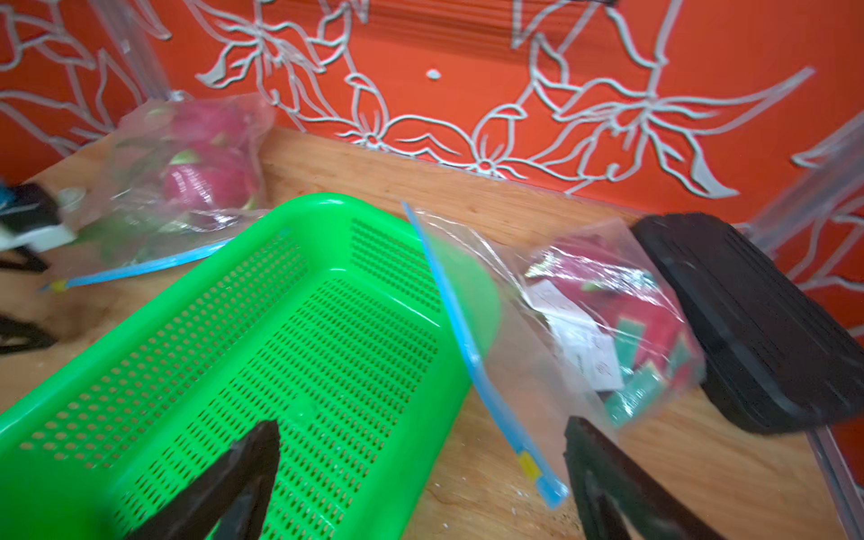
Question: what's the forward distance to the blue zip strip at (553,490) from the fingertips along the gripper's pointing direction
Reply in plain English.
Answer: The along-axis distance from the fingertips to the blue zip strip at (553,490) works out to 4.2 cm.

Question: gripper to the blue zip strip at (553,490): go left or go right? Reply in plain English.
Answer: The side of the gripper that the blue zip strip at (553,490) is on is the right.

